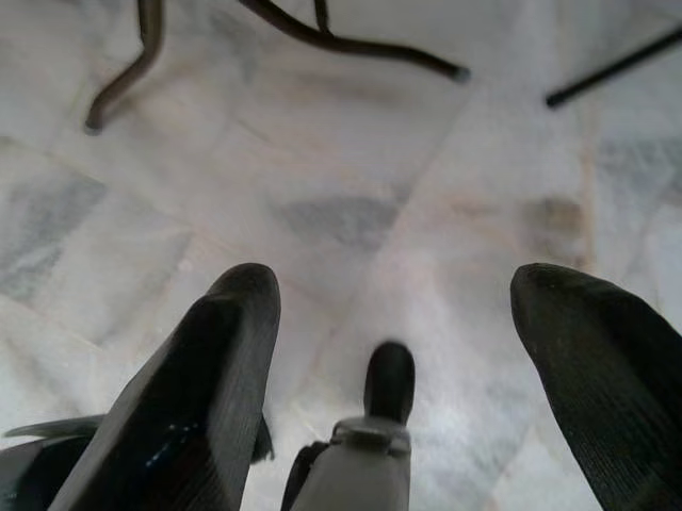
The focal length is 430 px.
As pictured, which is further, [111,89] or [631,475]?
[111,89]

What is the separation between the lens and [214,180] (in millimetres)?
719

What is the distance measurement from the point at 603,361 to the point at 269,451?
0.67m

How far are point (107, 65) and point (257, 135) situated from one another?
374 millimetres

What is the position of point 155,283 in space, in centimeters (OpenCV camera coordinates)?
(-30.7, 5.3, 70.3)

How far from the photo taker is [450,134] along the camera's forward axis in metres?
0.67

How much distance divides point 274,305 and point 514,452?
641 mm

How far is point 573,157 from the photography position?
0.65 metres

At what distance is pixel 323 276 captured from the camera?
66.7 centimetres

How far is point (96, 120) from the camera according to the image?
30.59 inches

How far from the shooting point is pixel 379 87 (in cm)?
70.0

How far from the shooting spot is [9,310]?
0.73 metres

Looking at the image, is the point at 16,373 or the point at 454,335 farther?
the point at 16,373

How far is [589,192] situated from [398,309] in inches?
13.20

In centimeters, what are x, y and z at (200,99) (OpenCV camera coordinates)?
(-25.5, -27.5, 77.2)

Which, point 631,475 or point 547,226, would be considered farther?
point 547,226

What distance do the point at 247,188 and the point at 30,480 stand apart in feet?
1.61

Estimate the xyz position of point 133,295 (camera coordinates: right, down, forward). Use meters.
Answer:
(-0.344, 0.072, 0.706)

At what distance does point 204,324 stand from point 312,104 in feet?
2.29

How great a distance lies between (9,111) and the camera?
841mm

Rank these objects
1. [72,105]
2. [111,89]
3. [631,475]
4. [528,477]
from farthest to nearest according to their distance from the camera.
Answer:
[72,105] → [111,89] → [528,477] → [631,475]

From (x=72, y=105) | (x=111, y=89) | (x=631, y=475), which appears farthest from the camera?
(x=72, y=105)

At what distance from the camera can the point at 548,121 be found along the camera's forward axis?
2.147 ft
